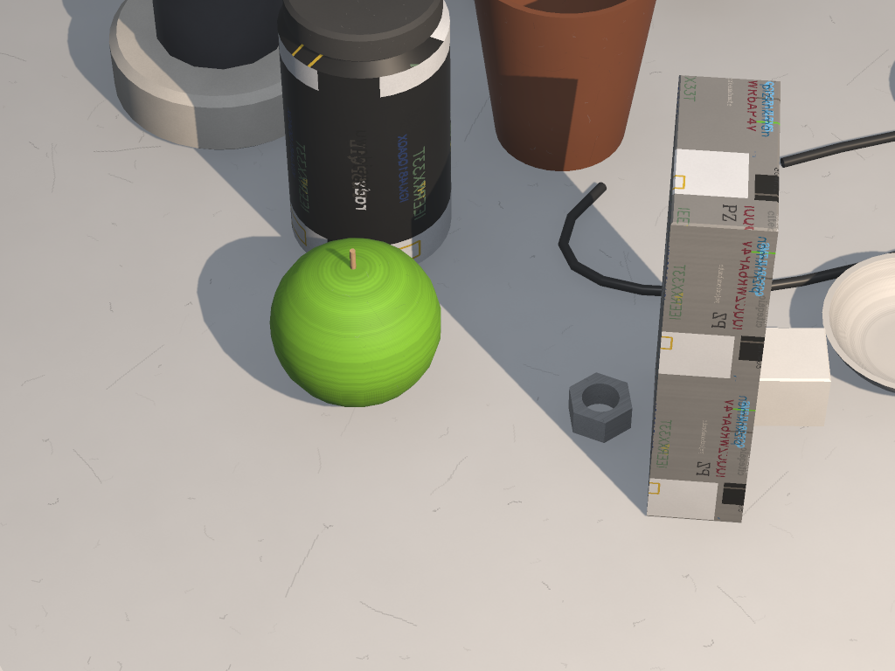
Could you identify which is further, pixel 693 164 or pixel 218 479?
pixel 218 479

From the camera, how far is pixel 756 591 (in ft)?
3.456

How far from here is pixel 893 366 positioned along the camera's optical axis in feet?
3.713

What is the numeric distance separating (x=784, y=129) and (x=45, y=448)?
1.295ft

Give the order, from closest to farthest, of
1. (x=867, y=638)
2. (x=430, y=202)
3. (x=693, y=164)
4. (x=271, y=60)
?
1. (x=693, y=164)
2. (x=867, y=638)
3. (x=430, y=202)
4. (x=271, y=60)

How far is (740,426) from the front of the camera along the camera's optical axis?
1.031 metres

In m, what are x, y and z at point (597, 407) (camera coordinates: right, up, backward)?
(0.066, -0.032, -1.122)

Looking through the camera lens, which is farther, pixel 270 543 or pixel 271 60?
pixel 271 60

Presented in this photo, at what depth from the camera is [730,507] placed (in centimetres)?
107.0

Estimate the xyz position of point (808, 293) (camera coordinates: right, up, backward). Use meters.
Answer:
(0.165, 0.019, -1.168)

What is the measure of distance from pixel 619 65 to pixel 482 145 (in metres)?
0.094

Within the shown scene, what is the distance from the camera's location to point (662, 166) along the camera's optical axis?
1226 mm

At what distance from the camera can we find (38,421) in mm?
1118

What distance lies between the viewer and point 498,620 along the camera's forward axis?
1044mm

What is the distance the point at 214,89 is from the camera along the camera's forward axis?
1.213m

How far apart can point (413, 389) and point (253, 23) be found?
204 millimetres

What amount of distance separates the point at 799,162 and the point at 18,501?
0.408 meters

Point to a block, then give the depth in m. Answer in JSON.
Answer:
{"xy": [794, 378], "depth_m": 1.091}
